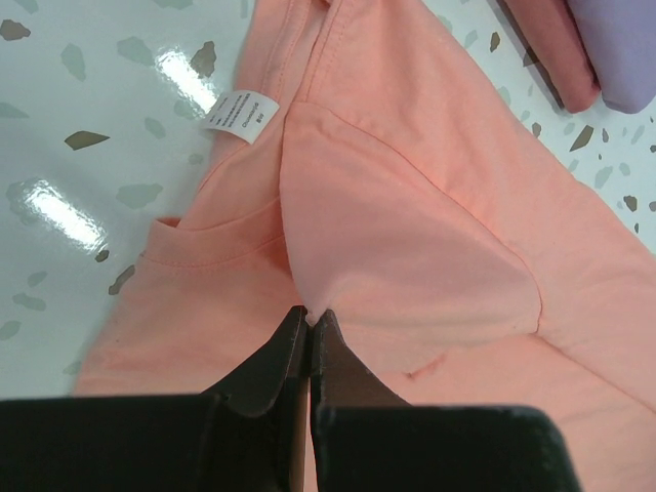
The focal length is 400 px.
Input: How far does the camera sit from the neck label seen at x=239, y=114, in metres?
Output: 0.195 m.
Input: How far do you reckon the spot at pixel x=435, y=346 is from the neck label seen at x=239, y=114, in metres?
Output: 0.174 m.
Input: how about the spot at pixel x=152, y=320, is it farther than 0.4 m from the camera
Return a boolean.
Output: False
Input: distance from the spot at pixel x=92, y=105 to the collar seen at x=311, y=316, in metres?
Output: 0.152 m.
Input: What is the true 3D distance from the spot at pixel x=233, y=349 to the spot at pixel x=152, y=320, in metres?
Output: 0.048 m.
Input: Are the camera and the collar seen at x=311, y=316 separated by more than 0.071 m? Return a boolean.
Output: True
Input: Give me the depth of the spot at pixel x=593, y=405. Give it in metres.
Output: 0.349 m.
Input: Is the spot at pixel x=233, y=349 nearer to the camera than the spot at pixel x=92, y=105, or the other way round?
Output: The spot at pixel x=92, y=105.
